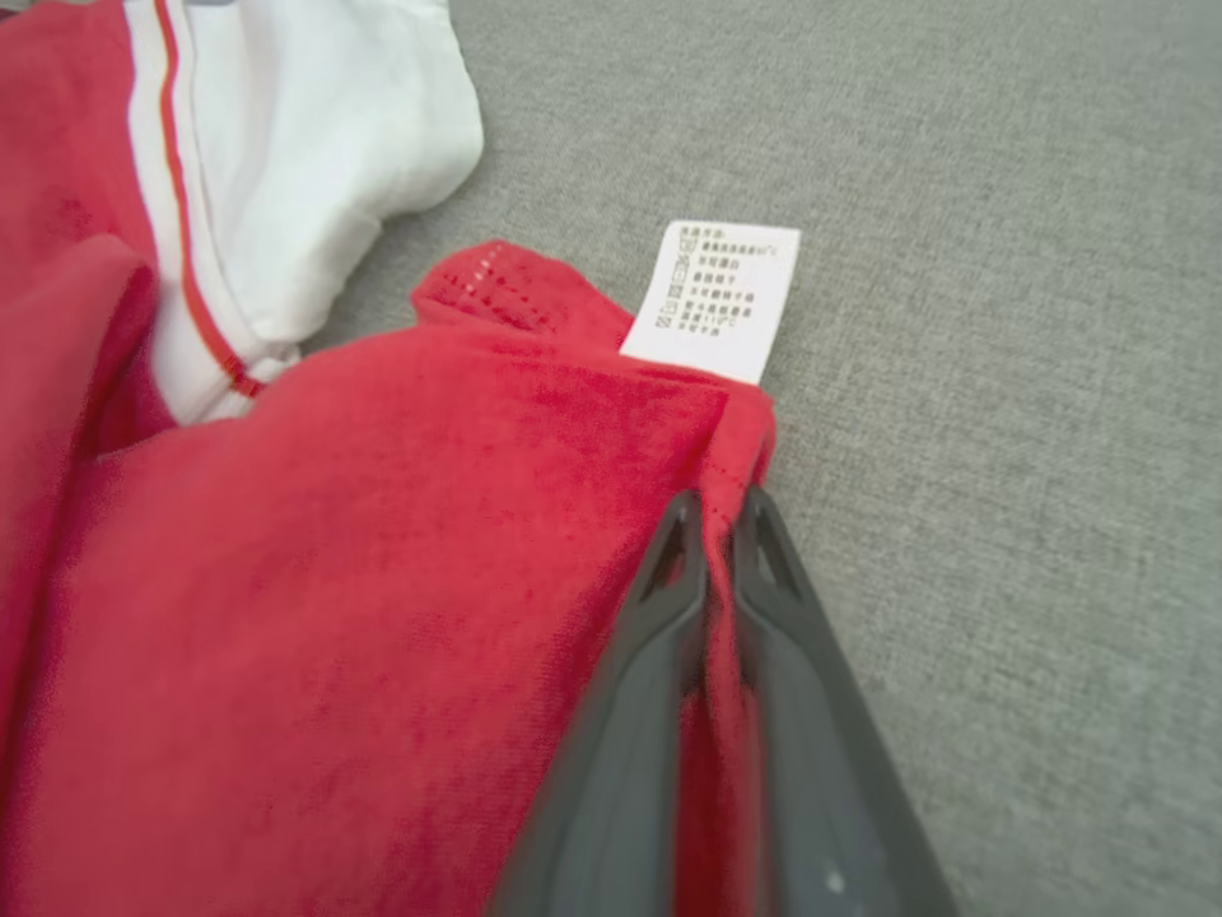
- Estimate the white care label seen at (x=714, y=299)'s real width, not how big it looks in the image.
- roughly 1.0 inches
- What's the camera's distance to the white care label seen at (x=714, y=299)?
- roughly 4.4 inches
